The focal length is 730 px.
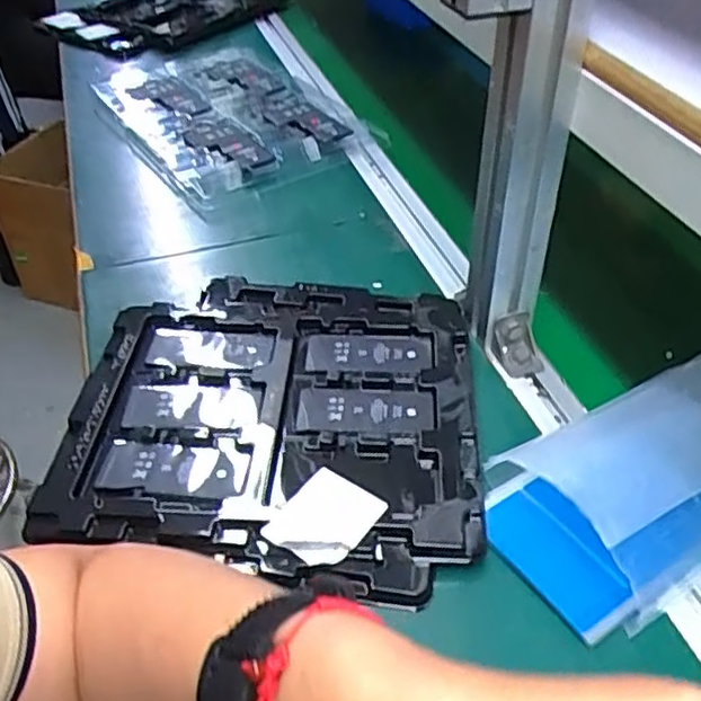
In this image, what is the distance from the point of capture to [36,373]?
1578 mm

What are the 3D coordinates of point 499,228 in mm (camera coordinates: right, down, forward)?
(102, -84, 499)

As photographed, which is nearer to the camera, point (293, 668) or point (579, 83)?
point (293, 668)

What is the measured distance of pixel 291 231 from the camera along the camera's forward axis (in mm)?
687

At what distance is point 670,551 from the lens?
40.0 cm

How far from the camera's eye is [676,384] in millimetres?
485

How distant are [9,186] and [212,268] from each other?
1.044m

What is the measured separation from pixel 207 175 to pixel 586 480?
52.1cm

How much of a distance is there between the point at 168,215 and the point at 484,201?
339 millimetres

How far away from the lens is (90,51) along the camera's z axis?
1.033 metres

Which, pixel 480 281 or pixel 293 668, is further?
pixel 480 281

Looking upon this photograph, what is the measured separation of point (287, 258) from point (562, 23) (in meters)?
0.335

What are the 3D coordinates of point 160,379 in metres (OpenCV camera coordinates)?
(-0.137, 0.021, 0.524)

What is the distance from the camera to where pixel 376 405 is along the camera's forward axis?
0.501 metres

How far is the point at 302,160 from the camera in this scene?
764 mm

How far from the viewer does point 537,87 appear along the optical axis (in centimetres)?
43.1

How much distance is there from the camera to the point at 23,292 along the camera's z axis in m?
1.681

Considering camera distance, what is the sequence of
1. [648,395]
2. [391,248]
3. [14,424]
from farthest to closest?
[14,424]
[391,248]
[648,395]

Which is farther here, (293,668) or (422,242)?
(422,242)

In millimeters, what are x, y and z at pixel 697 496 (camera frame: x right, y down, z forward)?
(190, 80, 399)

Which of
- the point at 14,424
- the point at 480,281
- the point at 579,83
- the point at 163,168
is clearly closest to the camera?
the point at 579,83

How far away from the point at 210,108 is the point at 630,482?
0.651 metres

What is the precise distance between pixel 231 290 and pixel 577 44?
0.324 metres
